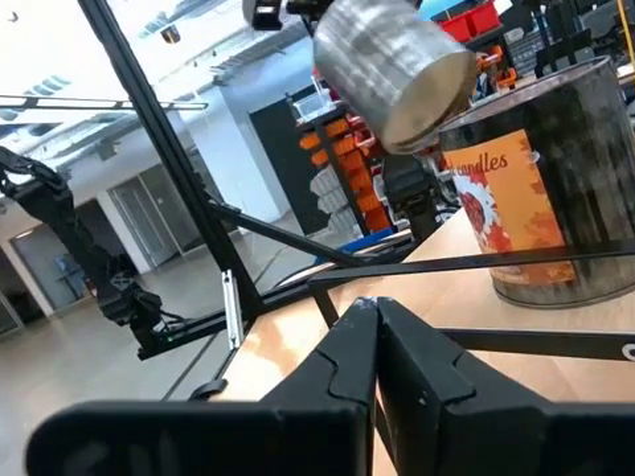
Of the spot at pixel 502,196 and the spot at pixel 175,98, the lower depth value goes to the spot at pixel 502,196.
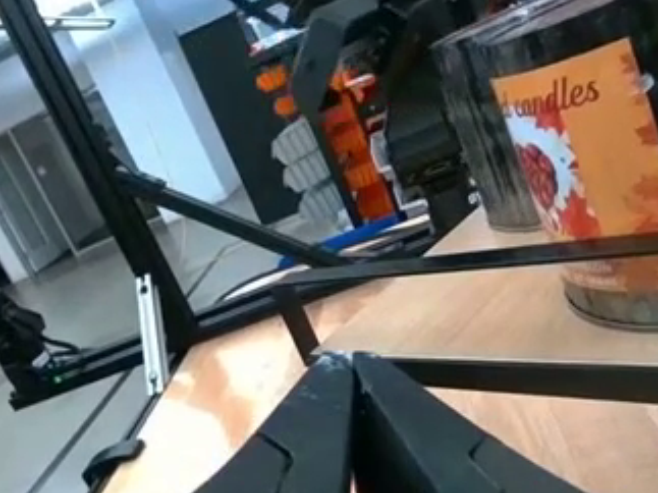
Of the spot at pixel 416,62 and the spot at pixel 29,353, the lower depth value goes to the spot at pixel 416,62.
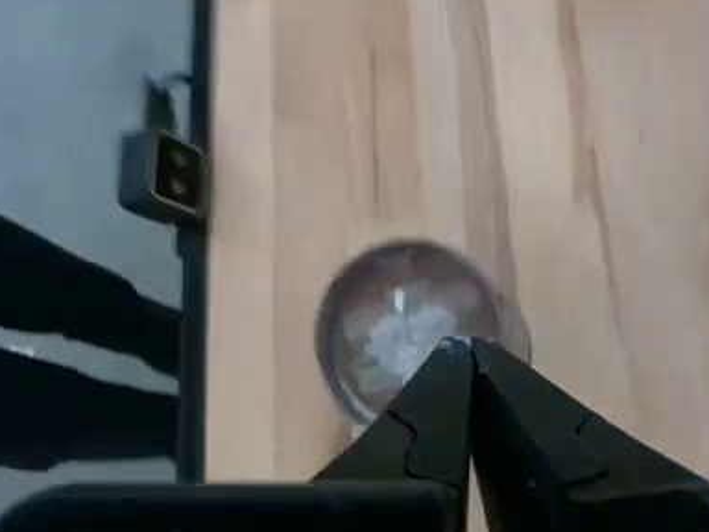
Of the spot at pixel 373,494 and the spot at pixel 667,122, the lower depth value goes to the spot at pixel 373,494.
